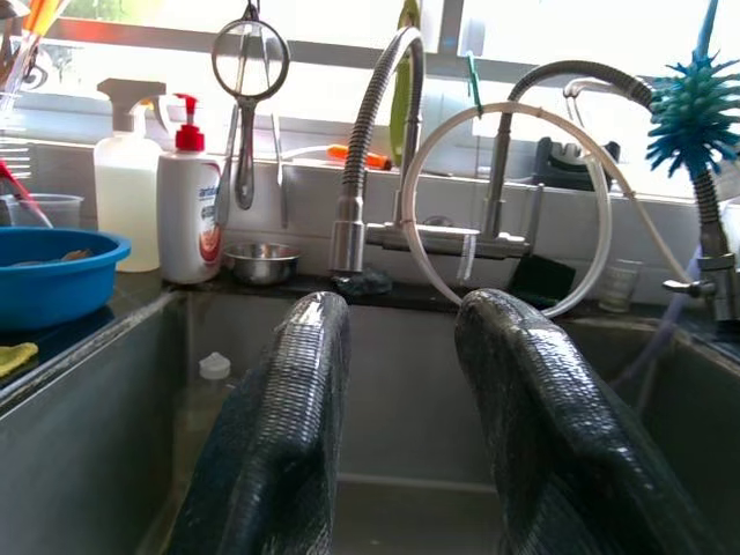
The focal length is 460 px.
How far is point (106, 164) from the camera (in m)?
0.488
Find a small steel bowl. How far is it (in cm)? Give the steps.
Pixel: (256, 263)
Edges: (224, 264), (296, 264)
Apparent span = 296 - 224 = 72 px
Real span ≈ 8.2 cm
Depth = focal length * real span / apparent span = 460 * 8.2 / 72 = 52.4 cm
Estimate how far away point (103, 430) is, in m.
0.347
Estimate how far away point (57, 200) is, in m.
0.514
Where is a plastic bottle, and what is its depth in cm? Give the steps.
Pixel: (189, 174)
Edges: (189, 96), (189, 282)
Apparent span = 282 - 96 = 186 px
Real span ≈ 19.2 cm
Depth = focal length * real span / apparent span = 460 * 19.2 / 186 = 47.5 cm
